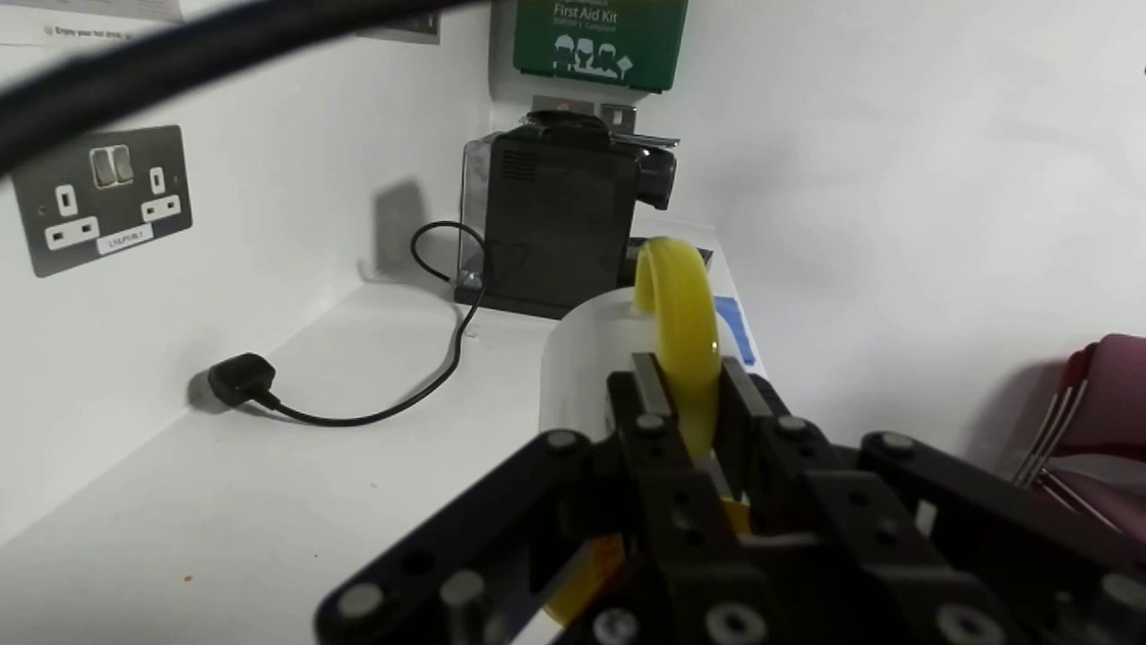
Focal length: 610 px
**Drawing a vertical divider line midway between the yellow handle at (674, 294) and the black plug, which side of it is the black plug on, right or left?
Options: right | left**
left

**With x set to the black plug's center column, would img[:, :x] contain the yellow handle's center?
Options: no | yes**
no

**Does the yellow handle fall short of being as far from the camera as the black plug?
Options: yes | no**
yes

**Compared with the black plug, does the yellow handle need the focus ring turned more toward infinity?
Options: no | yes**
no

